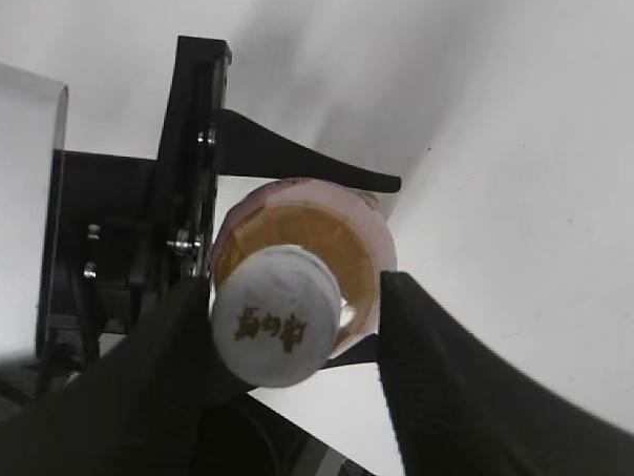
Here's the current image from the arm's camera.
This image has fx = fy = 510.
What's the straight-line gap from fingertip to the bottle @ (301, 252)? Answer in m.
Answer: 0.018 m
